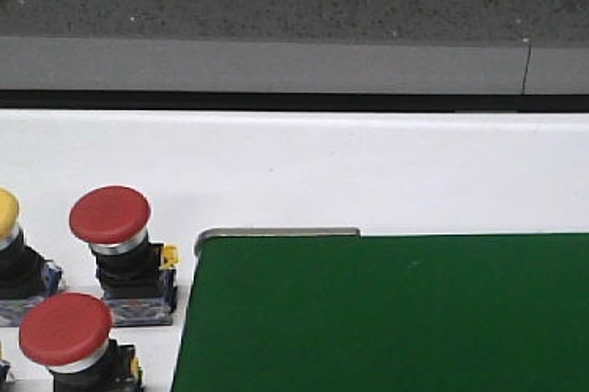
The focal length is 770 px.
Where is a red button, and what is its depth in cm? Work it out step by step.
Pixel: (109, 214)
Endpoints: (70, 215), (148, 215)
Size in the image = 148 - 70 = 78 px
Actual size ≈ 3.7 cm
Depth = focal length * actual size / size in the image = 770 * 3.7 / 78 = 36.5 cm
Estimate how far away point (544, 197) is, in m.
0.489
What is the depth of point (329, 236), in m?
0.373
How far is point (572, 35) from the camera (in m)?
0.496
